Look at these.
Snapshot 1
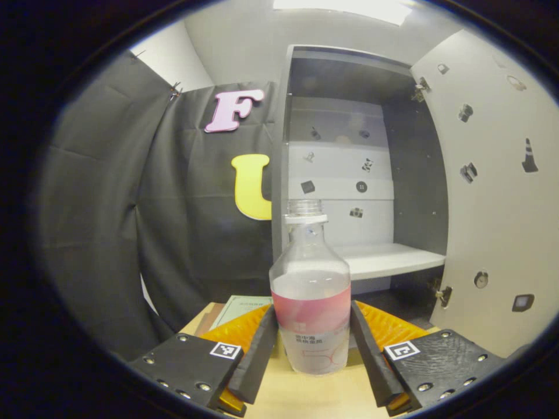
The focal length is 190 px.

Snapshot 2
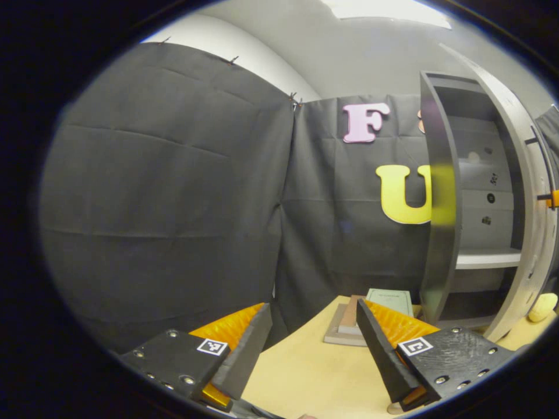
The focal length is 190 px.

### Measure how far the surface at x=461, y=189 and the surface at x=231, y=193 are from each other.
825mm

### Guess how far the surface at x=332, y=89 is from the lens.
2041mm

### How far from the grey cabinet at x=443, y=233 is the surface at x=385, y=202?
445mm

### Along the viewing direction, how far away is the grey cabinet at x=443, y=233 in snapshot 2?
356mm

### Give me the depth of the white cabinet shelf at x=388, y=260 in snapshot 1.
344mm

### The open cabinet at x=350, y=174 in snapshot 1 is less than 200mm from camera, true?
no

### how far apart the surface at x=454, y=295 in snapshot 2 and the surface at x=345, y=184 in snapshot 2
791mm

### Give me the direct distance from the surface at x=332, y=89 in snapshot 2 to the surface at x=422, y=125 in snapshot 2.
1930mm

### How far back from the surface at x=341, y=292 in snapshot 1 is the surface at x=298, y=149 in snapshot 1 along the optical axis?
507mm

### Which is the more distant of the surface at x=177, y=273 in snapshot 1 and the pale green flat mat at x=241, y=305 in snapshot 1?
the surface at x=177, y=273 in snapshot 1

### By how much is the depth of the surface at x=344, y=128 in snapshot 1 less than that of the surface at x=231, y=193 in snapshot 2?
215mm

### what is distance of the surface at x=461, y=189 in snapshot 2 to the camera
258mm

